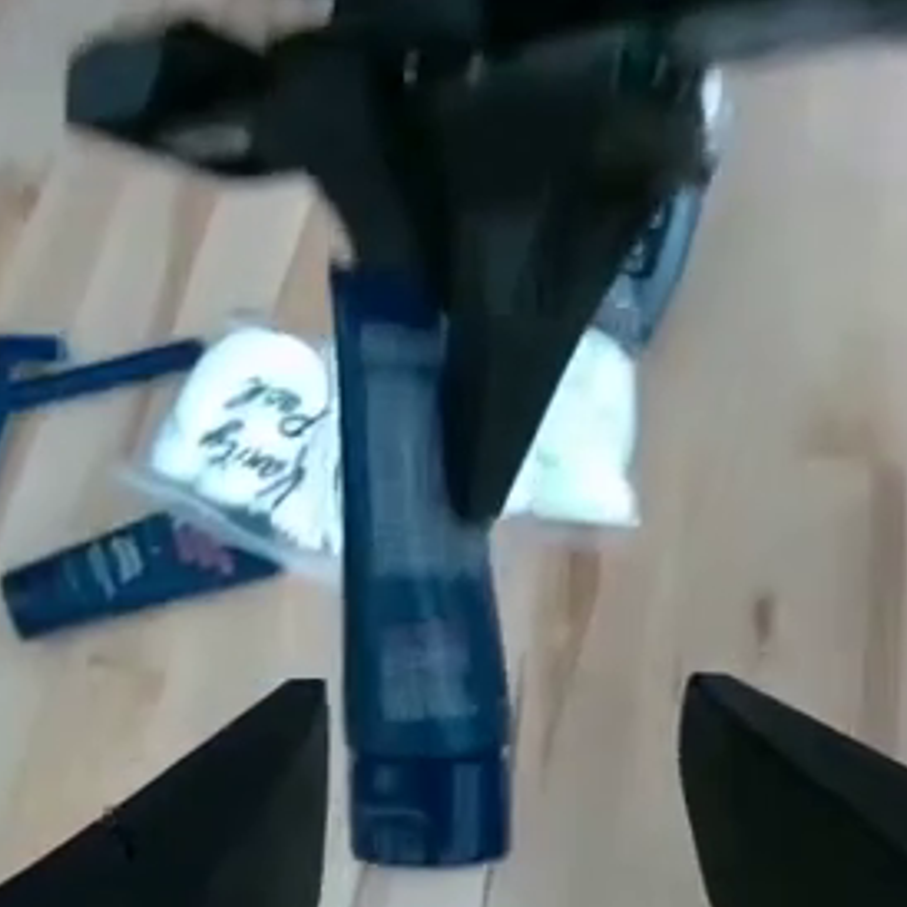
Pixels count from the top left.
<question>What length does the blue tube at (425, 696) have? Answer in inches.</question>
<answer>Taking its longest dimension, the blue tube at (425, 696) measures about 4.0 inches.</answer>
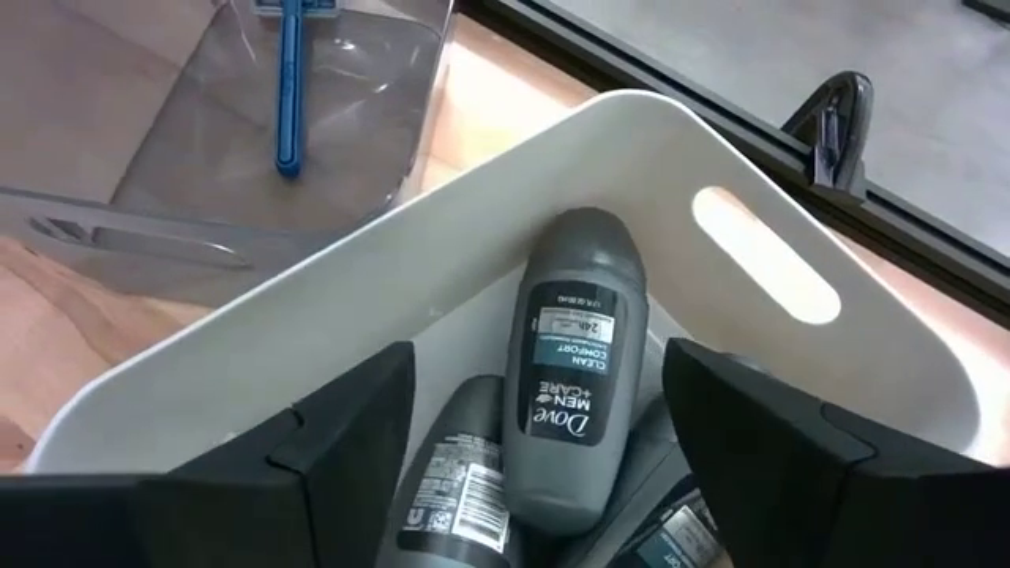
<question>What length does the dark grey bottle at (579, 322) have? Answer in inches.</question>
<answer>Taking its longest dimension, the dark grey bottle at (579, 322) measures about 4.4 inches.</answer>
